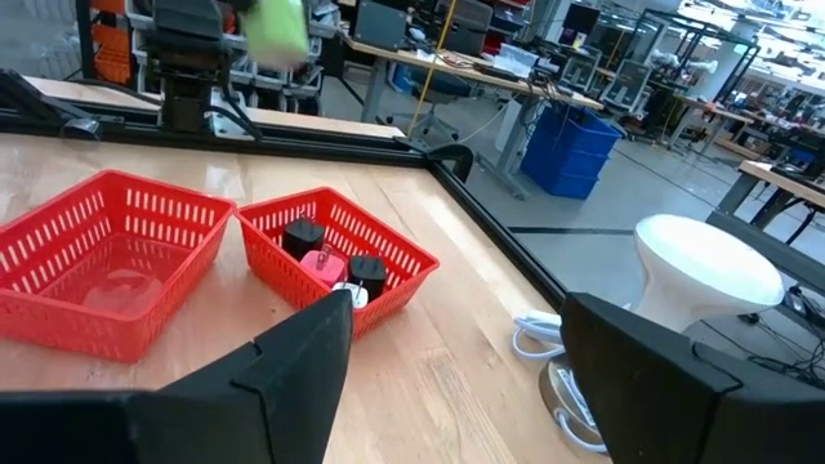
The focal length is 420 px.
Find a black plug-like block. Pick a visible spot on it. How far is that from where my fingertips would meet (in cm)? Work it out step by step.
Where the fingertips would meet: pixel (454, 306), depth ≈ 10.9 cm
Black plug-like block: pixel (302, 232), depth ≈ 38.1 cm
Forward = object depth − fingertip depth = 38.1 − 10.9 = 27.2 cm
Right of the fingertips ≈ -11.2 cm
Down from the fingertips ≈ -2.1 cm
Distance = √(forward² + right² + down²) = √(27.2² + (-11.2)² + (-2.1)²) = 29.5 cm
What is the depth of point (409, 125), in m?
3.25
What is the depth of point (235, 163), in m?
0.54
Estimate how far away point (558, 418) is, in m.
0.33
